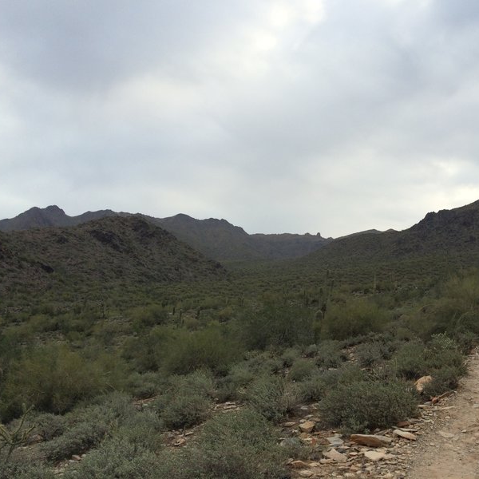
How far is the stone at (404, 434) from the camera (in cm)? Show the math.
Edges: (393, 431), (416, 438)
True size ≈ 34.6 cm
Size in the image = √((416 − 393)² + (438 − 431)²) = 24 px
Focal length ≈ 410 px
Depth = focal length × true size ÷ size in the image = 410 × 34.6 ÷ 24 = 591.1 cm
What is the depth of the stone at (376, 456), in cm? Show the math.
Edges: (363, 453), (384, 457)
True size ≈ 27.7 cm
Size in the image = √((384 − 363)² + (457 − 453)²) = 21 px
Depth = focal length × true size ÷ size in the image = 410 × 27.7 ÷ 21 = 540.8 cm
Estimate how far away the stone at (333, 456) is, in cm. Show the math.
Edges: (326, 451), (346, 461)
True size ≈ 29.2 cm
Size in the image = √((346 − 326)² + (461 − 451)²) = 22 px
Depth = focal length × true size ÷ size in the image = 410 × 29.2 ÷ 22 = 544.2 cm
